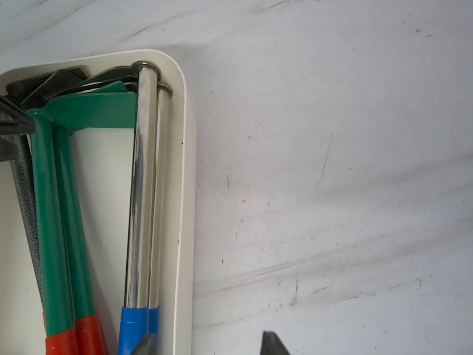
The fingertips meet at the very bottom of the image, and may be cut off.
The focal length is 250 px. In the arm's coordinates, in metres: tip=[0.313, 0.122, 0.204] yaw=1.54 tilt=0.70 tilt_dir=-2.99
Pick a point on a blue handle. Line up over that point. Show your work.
Blue handle: at (135, 316)
Where the gripper would land: (235, 296)
Gap right in the picture: about -0.092 m
Gap up in the picture: about -0.014 m
Picture right, in the arm's axes = (cos(yaw), sin(yaw)) = (cos(1.54), sin(1.54)) = (0.031, 1.000)
Picture up, in the arm's axes = (-sin(yaw), cos(yaw)) = (-1.000, 0.031)
Move = gap right * picture right + gap up * picture up = -0.092 * (0.031, 1.000) + (-0.014) * (-1.000, 0.031) = (0.011, -0.092) m
New position = tip + move = (0.313, 0.122) + (0.011, -0.092) = (0.324, 0.030) m
Distance to move = sqrt(0.011^2 + (-0.092)^2) = 0.093 m
Lined up before moving (within 0.02 m)? 0.093 >= 0.02, so no
